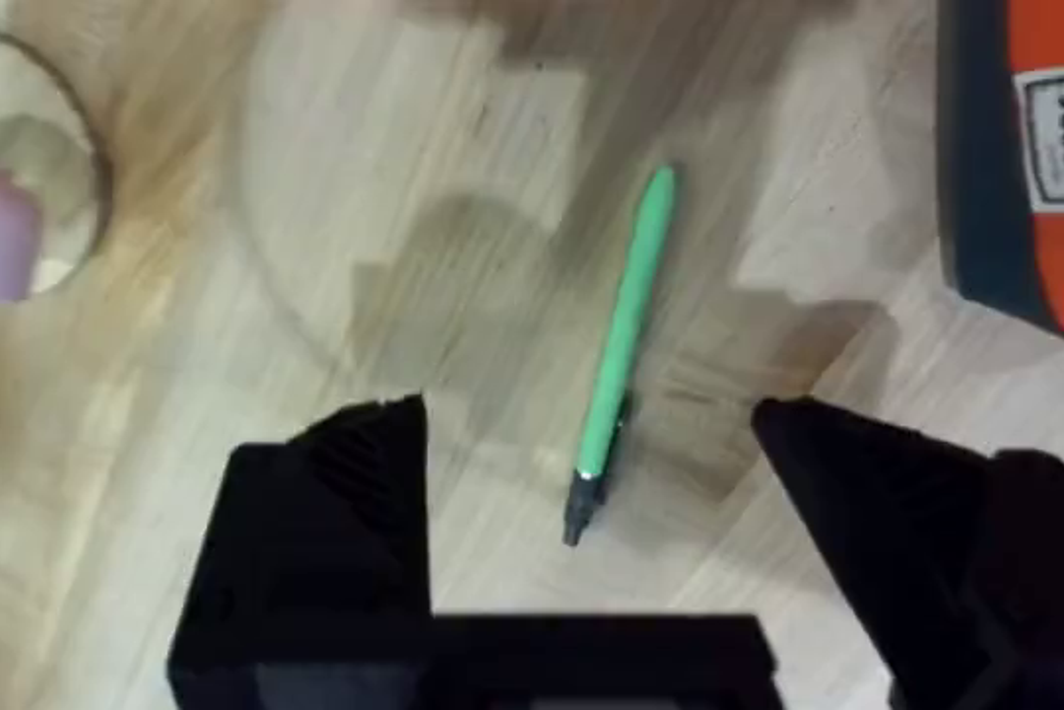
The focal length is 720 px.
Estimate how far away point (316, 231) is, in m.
0.267
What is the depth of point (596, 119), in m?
0.235
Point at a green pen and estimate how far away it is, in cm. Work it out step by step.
Position in the image: (603, 421)
Edges: (572, 546), (668, 167)
Size in the image = √((668 − 572)² + (546 − 167)²) = 391 px
Real size ≈ 14.6 cm
Distance from the camera = focal length × real size / size in the image = 720 × 14.6 / 391 = 26.9 cm
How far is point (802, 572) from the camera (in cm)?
27.6
